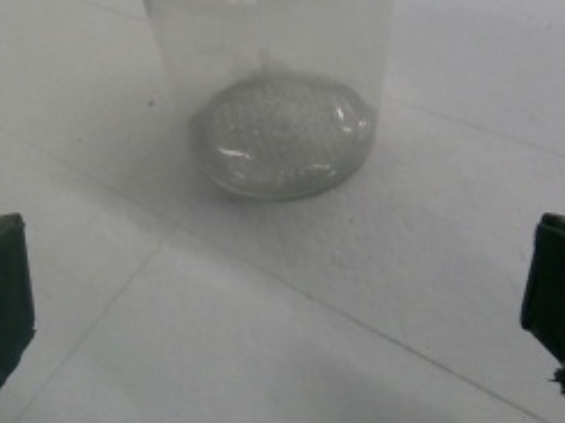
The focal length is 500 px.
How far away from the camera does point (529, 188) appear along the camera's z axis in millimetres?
179

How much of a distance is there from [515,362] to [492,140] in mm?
83

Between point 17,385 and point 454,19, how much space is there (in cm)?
23.1

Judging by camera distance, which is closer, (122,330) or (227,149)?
(122,330)

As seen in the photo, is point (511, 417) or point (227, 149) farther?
point (227, 149)

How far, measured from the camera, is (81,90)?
0.22 m

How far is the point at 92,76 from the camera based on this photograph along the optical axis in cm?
22.9

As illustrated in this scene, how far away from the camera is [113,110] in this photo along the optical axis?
21.5 centimetres

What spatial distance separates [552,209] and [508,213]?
1.4 cm

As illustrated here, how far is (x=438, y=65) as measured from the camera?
21.8 centimetres

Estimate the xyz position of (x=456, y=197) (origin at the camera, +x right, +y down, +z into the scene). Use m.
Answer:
(0.059, -0.005, 0.179)

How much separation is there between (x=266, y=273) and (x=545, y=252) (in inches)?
3.73

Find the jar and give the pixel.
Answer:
[273,74]

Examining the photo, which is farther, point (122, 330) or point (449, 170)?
point (449, 170)

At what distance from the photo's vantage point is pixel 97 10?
26.0 cm

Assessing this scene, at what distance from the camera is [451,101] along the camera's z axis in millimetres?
205

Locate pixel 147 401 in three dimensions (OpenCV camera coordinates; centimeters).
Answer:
(-4.0, 5.6, 14.4)

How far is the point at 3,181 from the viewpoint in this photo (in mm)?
195
